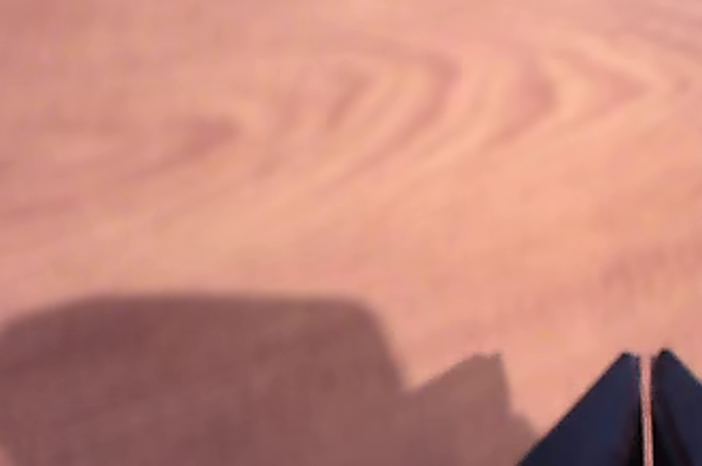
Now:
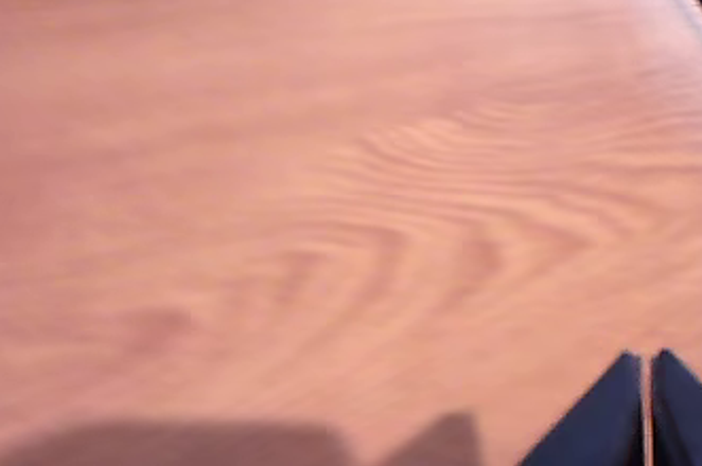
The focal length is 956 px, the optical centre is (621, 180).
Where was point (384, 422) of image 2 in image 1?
[434, 249]
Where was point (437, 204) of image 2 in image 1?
[494, 35]
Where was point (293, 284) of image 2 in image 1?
[343, 102]
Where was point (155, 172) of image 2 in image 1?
out of view
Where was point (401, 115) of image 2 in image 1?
out of view
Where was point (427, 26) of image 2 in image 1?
out of view
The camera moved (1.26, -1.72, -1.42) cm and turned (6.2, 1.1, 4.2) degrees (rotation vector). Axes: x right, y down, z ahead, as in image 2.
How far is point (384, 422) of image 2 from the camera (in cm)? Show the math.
Same point in image 1: (434, 249)
Lens distortion: small
With the camera's turn undone = (434, 249) rotated by (-6.2, -1.1, -4.2) degrees = (421, 369)
Disparity in y = 369 - 422 = -53 px
Pixels from centre = 369 - 180 = 189 px
Depth = (focal length * move down - pixels from centre * move ahead) / disparity = (956 * (-1.72) - 189 * (-1.42)) / (-53) = (-1644.32 - (-268.38)) / (-53) = -1375.94 / (-53) = 26.0 cm
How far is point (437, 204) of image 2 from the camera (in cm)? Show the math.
Same point in image 1: (494, 35)
Lens distortion: small
With the camera's turn undone = (494, 35) rotated by (-6.2, -1.1, -4.2) degrees = (470, 149)
Disparity in y = 149 - 204 = -55 px
Pixels from centre = 149 - 180 = -31 px
Depth = (focal length * move down - pixels from centre * move ahead) / disparity = (956 * (-1.72) - (-31) * (-1.42)) / (-55) = (-1644.32 - 44.02) / (-55) = -1688.34 / (-55) = 30.7 cm
